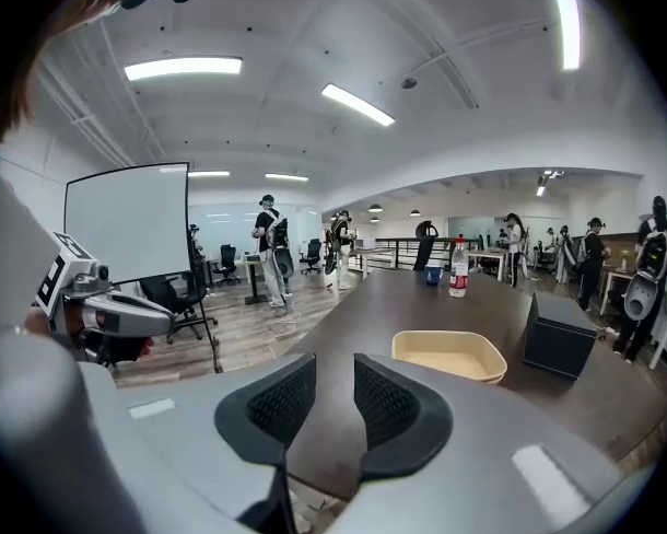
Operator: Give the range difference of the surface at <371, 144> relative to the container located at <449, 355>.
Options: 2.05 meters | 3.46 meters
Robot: 3.46 meters
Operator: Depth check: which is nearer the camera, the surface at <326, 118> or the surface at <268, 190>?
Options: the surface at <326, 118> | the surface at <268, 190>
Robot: the surface at <326, 118>
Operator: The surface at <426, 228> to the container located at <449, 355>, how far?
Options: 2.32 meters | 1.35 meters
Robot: 1.35 meters
